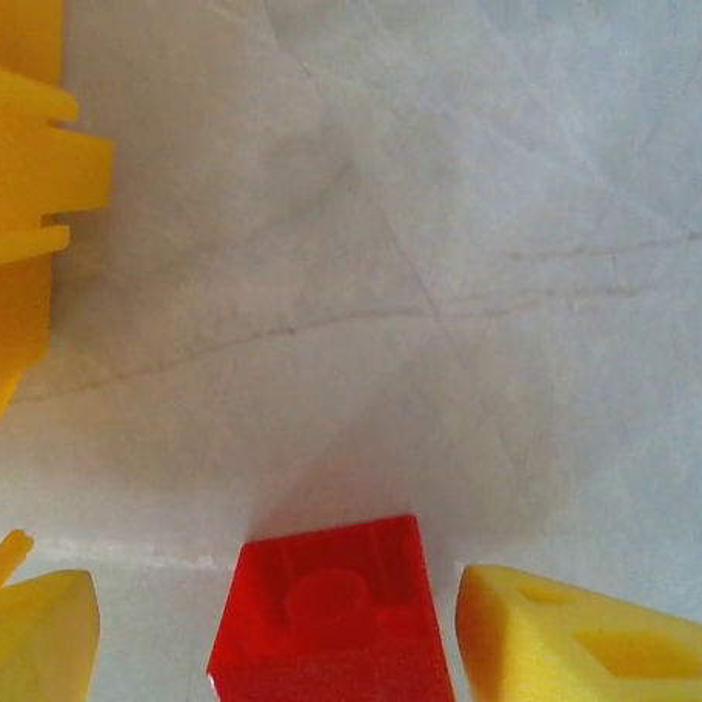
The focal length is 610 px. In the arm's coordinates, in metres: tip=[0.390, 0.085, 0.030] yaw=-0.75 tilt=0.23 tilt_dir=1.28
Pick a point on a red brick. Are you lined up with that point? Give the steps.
Red brick: at (334, 647)
Spot straight below the gripper: (274, 599)
Error right in the picture ≈ 0.010 m
Error up in the picture ≈ 0.000 m
Picture right, in the arm's axes = (cos(yaw), sin(yaw)) = (cos(-0.75), sin(-0.75)) = (0.732, -0.682)
Picture up, in the arm's axes = (-sin(yaw), cos(yaw)) = (0.682, 0.732)
Move = error right × picture right + error up × picture up = 0.010 × (0.732, -0.682) + 0.000 × (0.682, 0.732) = (0.007, -0.007) m
New position = tip + move = (0.390, 0.085) + (0.007, -0.007) = (0.397, 0.078) m
Length of the move = √(0.007² + (-0.007)²) = 0.010 m
Lined up (within 0.02 m)? 0.010 < 0.02, so yes
